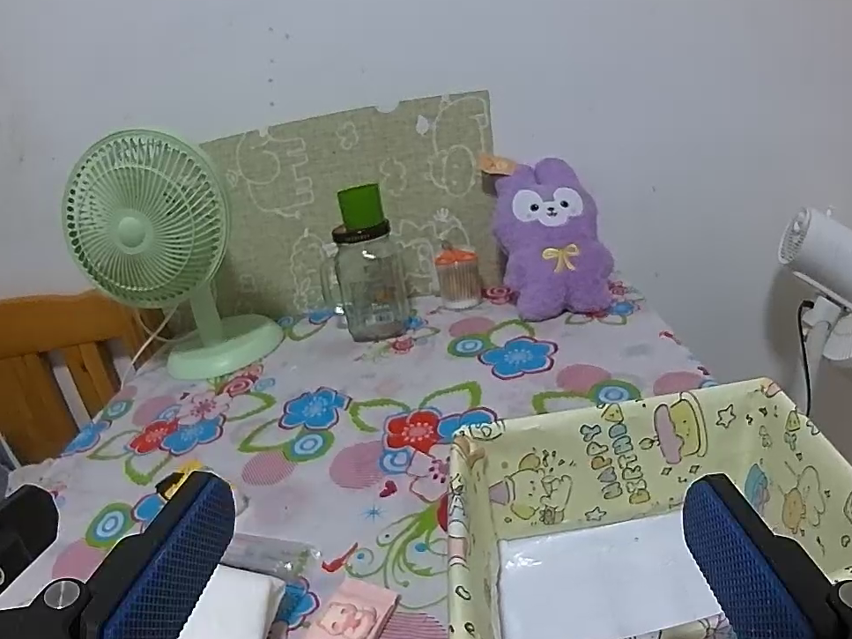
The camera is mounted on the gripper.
[request] Would rotating the camera to the left push the green desk fan further from the centre of view? Answer in JSON.
[reply] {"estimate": "no"}
[request] Pick the item nearer the photo's left edge: the purple plush bunny or the green desk fan? Answer in JSON.
[reply] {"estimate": "the green desk fan"}
